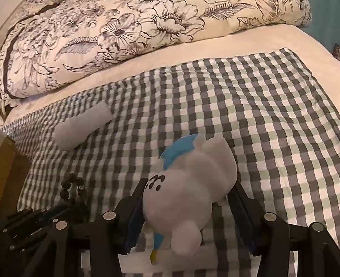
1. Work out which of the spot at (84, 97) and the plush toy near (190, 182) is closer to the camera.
plush toy near (190, 182)
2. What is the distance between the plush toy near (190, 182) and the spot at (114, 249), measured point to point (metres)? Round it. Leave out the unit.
0.05
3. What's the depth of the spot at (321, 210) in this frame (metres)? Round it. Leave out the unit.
0.10
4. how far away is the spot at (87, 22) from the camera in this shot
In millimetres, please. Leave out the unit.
312
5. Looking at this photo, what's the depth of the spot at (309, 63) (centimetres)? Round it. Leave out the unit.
21
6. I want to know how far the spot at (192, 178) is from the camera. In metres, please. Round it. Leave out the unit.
0.08
